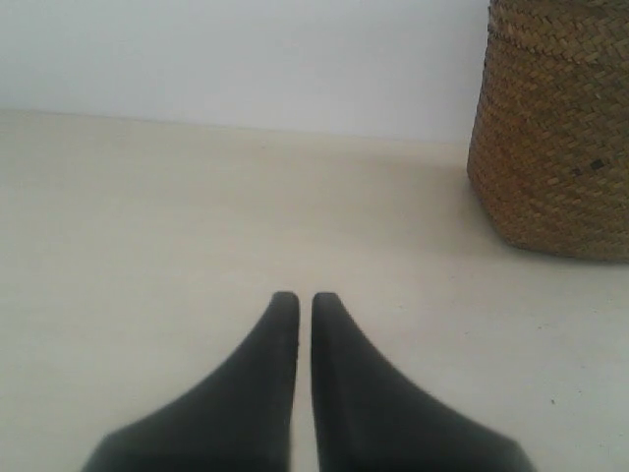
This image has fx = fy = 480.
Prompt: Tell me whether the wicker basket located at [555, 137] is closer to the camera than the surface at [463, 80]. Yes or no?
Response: Yes.

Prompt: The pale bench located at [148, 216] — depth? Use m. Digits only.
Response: 0.489

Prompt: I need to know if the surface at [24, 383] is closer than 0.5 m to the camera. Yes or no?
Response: Yes.

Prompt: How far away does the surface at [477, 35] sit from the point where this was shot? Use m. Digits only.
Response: 0.597

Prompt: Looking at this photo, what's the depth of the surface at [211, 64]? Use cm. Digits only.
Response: 64.0

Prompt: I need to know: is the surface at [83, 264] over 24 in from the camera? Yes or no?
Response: No.

